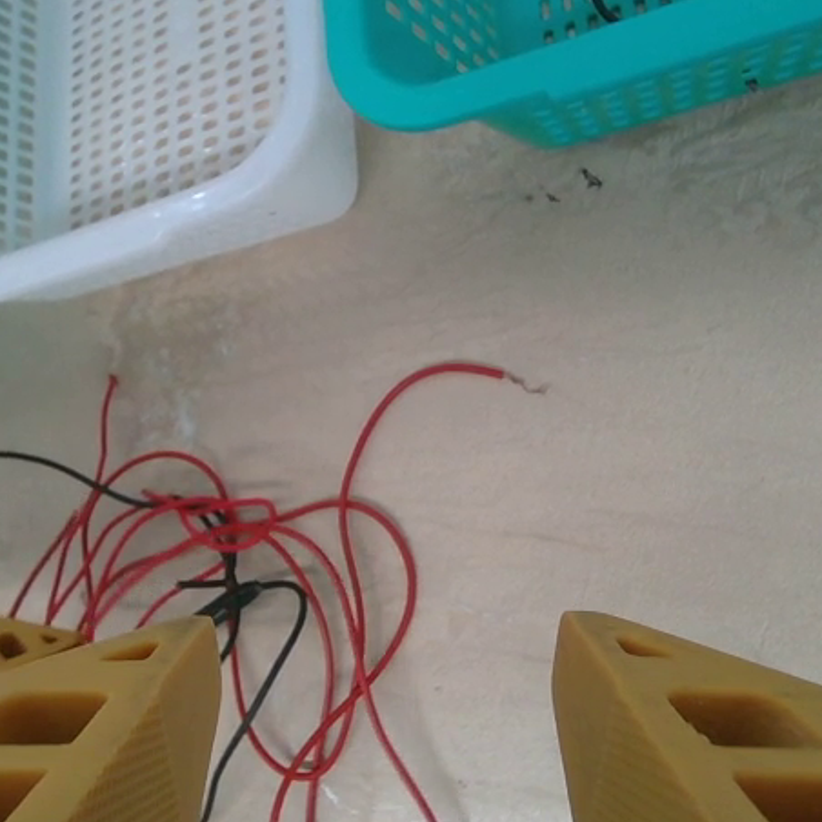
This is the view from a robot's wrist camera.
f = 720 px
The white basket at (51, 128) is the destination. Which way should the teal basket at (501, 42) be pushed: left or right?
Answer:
left
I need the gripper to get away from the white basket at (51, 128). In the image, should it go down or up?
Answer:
down
